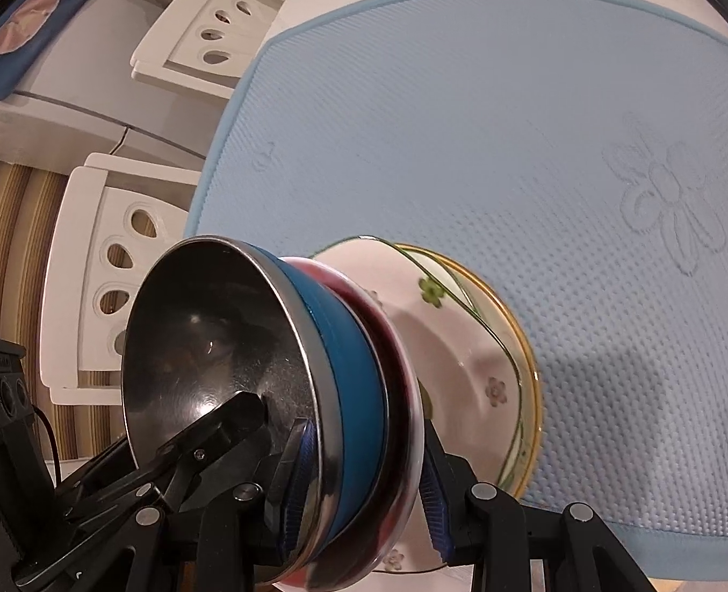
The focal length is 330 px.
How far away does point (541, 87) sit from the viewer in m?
0.172

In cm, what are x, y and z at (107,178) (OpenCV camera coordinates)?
(-34.4, -17.6, 33.0)

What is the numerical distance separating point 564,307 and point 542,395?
0.157 feet

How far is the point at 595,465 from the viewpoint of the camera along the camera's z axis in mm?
127

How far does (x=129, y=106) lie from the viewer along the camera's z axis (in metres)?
0.628

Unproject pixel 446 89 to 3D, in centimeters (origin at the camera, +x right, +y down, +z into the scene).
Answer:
(6.2, -15.7, 20.7)

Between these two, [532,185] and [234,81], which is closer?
[532,185]

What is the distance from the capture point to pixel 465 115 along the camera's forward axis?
197 mm

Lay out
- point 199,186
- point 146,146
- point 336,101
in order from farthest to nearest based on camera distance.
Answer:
point 146,146 > point 199,186 > point 336,101

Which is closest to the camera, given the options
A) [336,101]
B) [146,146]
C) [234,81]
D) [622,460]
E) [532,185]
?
[622,460]

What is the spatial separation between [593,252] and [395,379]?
5.26 inches

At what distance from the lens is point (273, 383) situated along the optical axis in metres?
0.143

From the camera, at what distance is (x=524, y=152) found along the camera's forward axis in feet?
0.572

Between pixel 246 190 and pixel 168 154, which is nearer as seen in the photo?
pixel 246 190

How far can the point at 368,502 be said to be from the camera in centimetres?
9.4

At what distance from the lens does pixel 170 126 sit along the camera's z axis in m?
0.761

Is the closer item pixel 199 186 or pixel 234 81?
pixel 199 186

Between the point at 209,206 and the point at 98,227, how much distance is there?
182 mm

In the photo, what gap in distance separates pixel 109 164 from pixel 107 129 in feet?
1.655

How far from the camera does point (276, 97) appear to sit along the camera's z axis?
30.3 centimetres

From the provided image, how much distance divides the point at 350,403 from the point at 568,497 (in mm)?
145

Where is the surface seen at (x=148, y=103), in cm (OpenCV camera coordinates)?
(-59.8, -58.1, 67.6)
